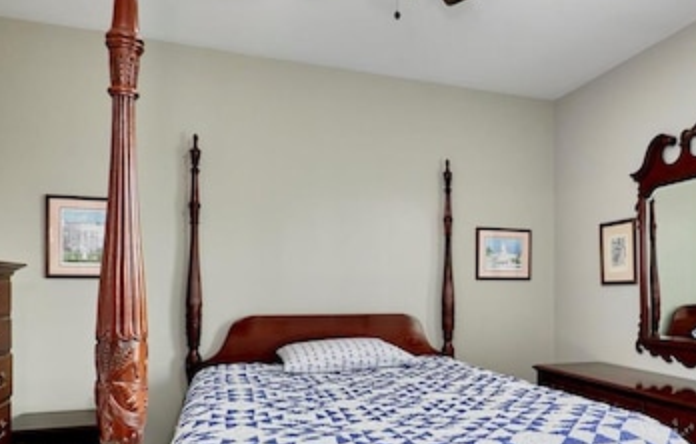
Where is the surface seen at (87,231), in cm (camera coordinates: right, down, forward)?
(-142, 7, 347)

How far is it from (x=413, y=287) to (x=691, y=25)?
227cm

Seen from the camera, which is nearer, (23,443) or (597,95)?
(23,443)

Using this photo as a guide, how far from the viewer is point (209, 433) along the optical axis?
1740 mm

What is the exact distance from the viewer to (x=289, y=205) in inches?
149

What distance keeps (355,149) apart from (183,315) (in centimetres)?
152

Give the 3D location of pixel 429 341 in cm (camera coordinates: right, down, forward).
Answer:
(56, 82, 382)

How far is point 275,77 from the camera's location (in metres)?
3.88

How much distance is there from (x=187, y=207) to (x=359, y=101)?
1.31 metres

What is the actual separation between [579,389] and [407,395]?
127 cm

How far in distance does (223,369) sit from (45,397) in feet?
3.25

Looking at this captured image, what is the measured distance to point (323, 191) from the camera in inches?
151

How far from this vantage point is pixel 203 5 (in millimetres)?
3245

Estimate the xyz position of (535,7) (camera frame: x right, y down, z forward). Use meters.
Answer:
(0.98, -1.10, 2.97)

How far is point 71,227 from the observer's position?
3.46 metres

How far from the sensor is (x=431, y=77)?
4023mm

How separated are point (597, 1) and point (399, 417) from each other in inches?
90.5

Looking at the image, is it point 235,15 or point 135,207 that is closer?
point 135,207

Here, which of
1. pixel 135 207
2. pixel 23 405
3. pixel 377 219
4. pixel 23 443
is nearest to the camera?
pixel 135 207

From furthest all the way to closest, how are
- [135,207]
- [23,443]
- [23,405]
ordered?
1. [23,405]
2. [23,443]
3. [135,207]

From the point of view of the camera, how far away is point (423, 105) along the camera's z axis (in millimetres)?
4088

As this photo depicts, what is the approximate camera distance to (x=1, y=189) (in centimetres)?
343

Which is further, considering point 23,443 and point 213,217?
point 213,217
